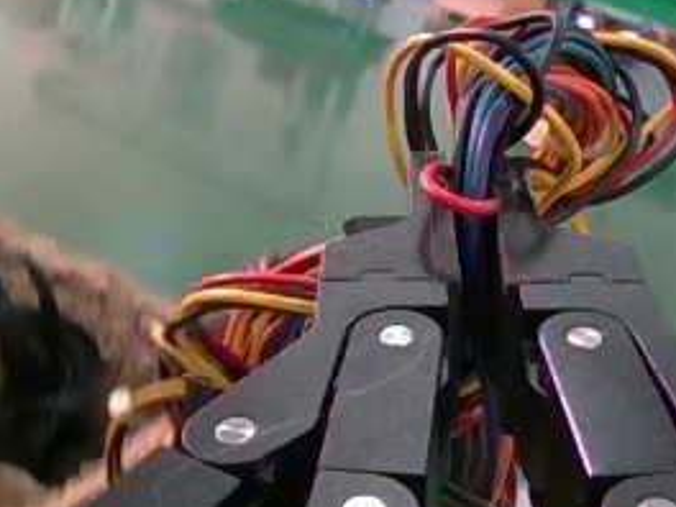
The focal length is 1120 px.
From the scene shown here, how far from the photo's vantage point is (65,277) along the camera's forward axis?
1.492 ft

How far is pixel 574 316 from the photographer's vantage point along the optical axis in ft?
0.40

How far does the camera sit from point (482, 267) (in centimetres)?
14.4

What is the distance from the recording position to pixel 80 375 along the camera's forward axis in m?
0.44

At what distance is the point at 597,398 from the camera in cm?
10.6

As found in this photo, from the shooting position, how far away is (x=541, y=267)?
5.19 inches

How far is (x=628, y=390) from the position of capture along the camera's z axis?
107 mm

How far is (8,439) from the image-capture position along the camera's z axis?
38.2 centimetres
